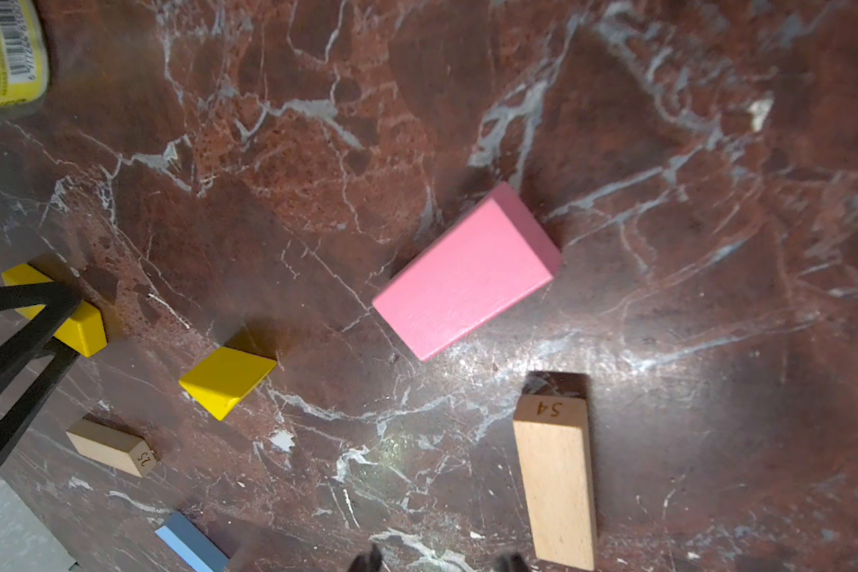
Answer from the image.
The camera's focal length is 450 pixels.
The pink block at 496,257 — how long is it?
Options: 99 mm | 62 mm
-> 62 mm
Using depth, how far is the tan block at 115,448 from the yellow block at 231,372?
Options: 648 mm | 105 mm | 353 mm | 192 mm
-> 192 mm
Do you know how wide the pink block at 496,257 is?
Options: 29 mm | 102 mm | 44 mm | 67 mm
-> 29 mm
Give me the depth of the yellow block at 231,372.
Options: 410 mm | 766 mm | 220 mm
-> 220 mm
